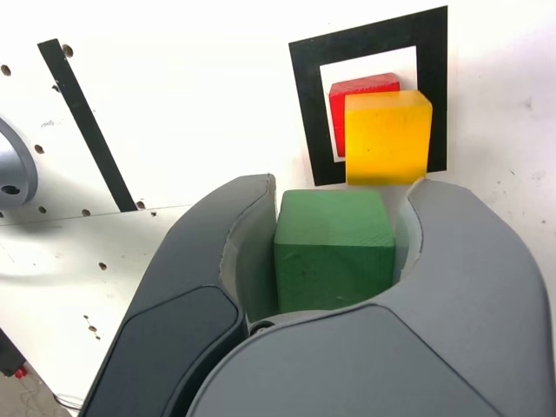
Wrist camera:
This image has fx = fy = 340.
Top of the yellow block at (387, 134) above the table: 8.3 cm
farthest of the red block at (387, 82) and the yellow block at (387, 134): the red block
